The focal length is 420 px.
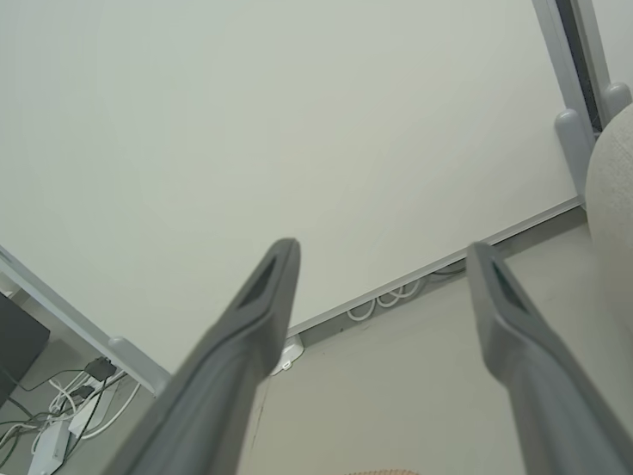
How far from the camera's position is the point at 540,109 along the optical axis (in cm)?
59.5

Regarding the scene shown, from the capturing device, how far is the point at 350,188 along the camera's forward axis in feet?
2.283

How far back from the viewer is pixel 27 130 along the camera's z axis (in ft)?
2.267

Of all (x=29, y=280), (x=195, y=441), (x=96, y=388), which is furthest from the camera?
(x=96, y=388)

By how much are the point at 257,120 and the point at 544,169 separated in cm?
46.7

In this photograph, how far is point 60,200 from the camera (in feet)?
2.480

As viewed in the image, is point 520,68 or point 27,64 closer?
point 520,68

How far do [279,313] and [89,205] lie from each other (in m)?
0.761

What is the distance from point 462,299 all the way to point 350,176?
1.039 ft

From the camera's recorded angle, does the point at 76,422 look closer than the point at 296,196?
No

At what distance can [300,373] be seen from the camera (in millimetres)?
887

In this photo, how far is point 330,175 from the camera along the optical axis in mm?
687

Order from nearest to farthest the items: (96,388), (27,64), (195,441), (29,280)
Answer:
1. (195,441)
2. (27,64)
3. (29,280)
4. (96,388)

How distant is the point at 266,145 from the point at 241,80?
3.96 inches

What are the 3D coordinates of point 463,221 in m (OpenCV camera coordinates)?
(0.258, -0.028, 0.714)

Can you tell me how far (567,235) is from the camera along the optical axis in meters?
0.727

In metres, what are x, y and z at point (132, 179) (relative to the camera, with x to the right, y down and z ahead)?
(-0.289, -0.093, 0.722)

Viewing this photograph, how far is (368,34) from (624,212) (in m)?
0.405

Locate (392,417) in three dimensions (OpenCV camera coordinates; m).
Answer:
(0.121, 0.289, 0.668)

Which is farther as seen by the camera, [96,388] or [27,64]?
[96,388]

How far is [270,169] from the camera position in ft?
2.266

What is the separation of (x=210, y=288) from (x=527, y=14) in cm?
69.8

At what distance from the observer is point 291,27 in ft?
1.879
